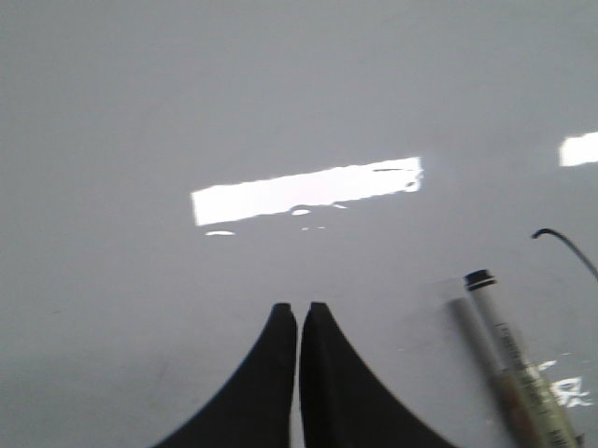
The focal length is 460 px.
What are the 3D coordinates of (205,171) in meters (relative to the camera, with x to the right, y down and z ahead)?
(-0.057, -0.021, 0.278)

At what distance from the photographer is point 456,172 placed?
1.017ft

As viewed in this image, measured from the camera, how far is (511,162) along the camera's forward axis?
1.055 feet

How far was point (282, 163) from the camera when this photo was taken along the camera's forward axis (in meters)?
0.290

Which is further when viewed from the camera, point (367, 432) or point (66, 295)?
point (66, 295)

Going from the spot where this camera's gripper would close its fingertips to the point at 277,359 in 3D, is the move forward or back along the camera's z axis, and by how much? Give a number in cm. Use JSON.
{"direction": "back", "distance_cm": 3.2}

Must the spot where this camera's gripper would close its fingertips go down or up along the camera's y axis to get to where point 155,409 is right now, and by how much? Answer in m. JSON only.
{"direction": "down", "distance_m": 0.065}

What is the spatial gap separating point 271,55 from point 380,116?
87 millimetres

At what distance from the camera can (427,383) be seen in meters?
0.247

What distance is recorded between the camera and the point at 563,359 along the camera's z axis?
0.266m

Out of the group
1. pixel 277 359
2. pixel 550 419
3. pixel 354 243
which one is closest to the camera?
pixel 277 359

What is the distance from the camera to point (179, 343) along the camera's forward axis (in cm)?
23.7

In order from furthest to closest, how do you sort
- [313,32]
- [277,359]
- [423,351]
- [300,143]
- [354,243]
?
[313,32], [300,143], [354,243], [423,351], [277,359]

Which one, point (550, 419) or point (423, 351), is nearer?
point (550, 419)

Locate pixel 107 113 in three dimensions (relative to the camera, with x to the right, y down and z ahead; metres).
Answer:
(-0.117, -0.056, 0.283)

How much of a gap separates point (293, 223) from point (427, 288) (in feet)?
0.286

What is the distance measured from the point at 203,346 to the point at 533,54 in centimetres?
33.2

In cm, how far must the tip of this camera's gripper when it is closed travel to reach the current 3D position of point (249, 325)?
13.6

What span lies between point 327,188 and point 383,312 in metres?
0.082

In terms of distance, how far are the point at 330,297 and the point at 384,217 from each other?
6.3 cm

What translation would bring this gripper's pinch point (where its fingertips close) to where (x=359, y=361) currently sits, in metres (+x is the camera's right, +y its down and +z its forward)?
(0.011, -0.005, -0.032)

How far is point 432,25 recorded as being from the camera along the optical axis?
363 millimetres

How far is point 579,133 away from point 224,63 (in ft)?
0.864

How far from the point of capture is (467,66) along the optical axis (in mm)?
351

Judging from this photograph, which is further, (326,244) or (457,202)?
(457,202)

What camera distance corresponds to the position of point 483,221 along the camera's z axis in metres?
0.297

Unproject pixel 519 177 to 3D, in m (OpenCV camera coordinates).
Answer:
(0.150, -0.019, 0.317)
